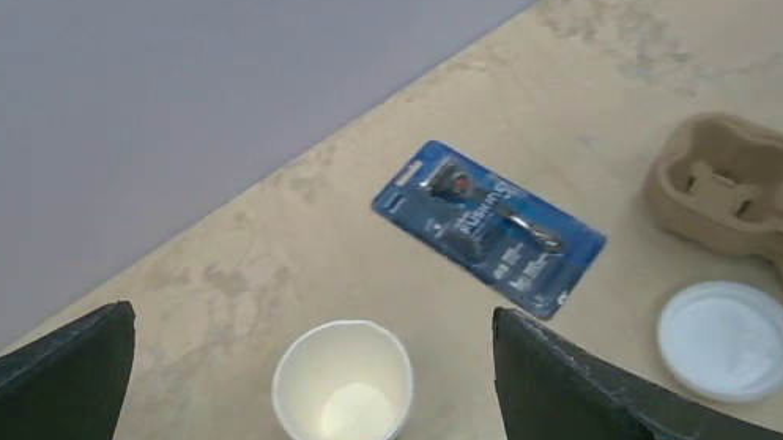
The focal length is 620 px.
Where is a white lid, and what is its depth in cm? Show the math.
Location: (731, 346)
Edge pixels: (730, 283), (730, 401)
Apparent size = 401 - 283 = 118 px
Real size ≈ 9.4 cm
Depth = focal length × real size / apparent size = 620 × 9.4 / 118 = 49.4 cm
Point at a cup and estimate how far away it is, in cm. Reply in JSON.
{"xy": [342, 388], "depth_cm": 49.0}
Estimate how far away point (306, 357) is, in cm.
42.0
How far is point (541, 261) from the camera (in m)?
0.548
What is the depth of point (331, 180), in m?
0.625
